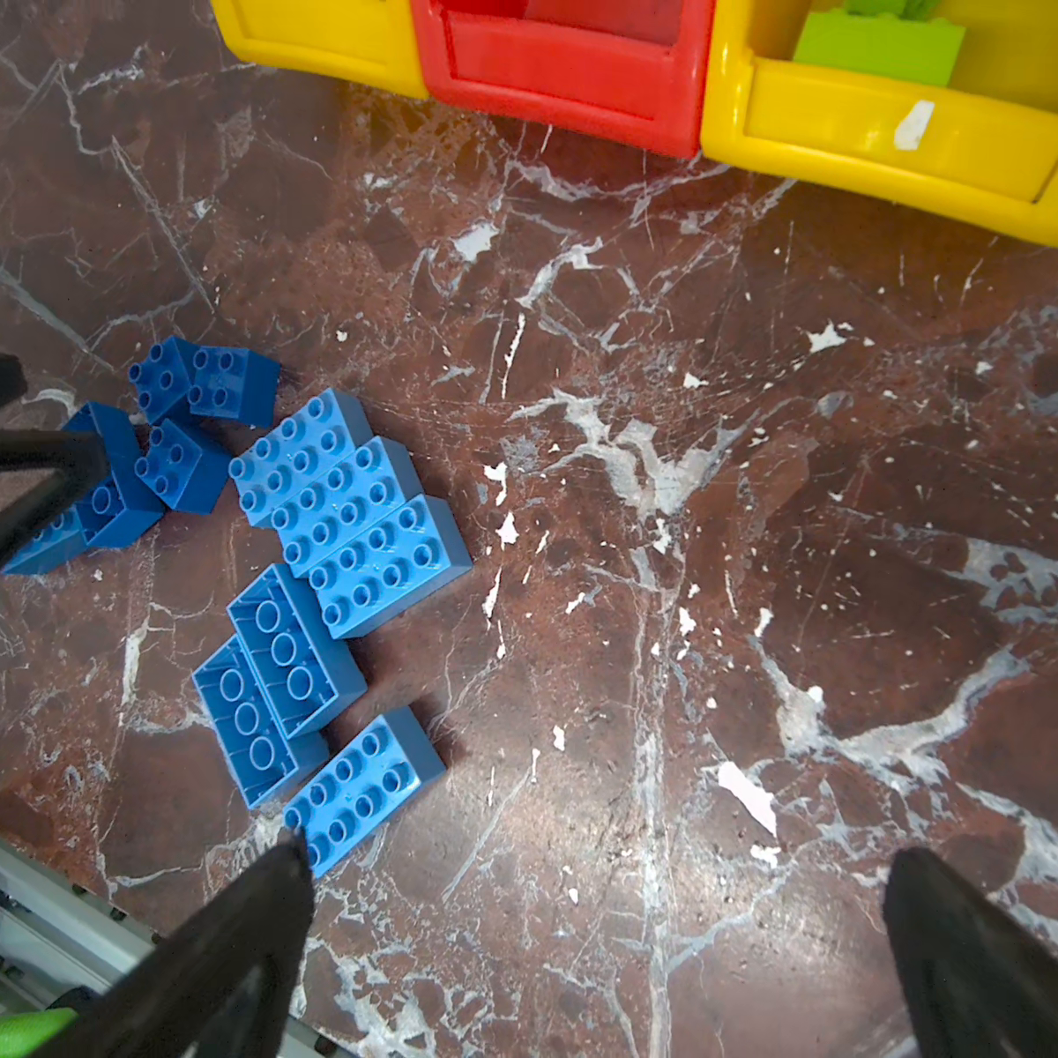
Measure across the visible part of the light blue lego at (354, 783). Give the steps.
Physical size ~ 3.2 cm
Edges: (333, 759), (386, 820)
Apparent size = sqrt((386 - 333)**2 + (820 - 759)**2) = 81 px
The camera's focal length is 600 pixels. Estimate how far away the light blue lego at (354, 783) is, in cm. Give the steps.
Depth = focal length * physical size / apparent size = 600 * 3.2 / 81 = 23.7 cm
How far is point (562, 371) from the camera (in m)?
0.25
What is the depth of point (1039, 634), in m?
0.19
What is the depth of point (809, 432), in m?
0.22
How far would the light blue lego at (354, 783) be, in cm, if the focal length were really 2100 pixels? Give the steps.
Depth = focal length * physical size / apparent size = 2100 * 3.2 / 81 = 83.0 cm
